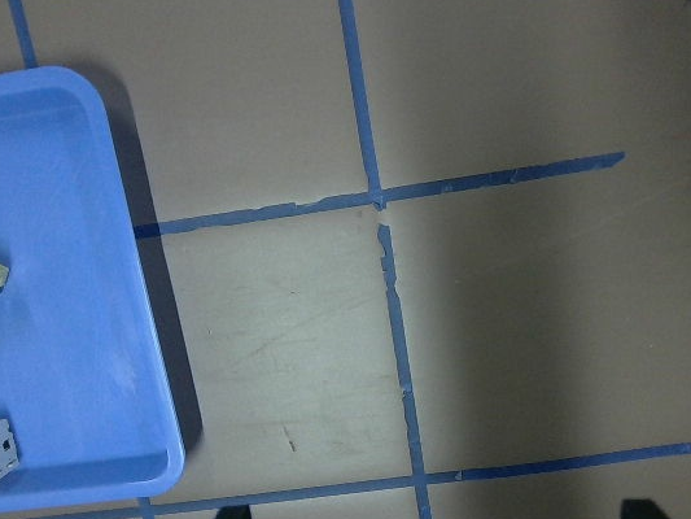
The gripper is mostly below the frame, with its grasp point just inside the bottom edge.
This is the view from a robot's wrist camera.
Where along the depth axis is the blue tray at pixel (64, 352), counting from the camera? Answer in a sentence.
The distance from the camera to the blue tray at pixel (64, 352) is 49.3 cm.

Looking at the image, how far left or right of the fingertips is the blue tray at pixel (64, 352)? Answer in a sentence.
The TCP must translate sideways to align with the blue tray at pixel (64, 352), by 27.9 cm left.

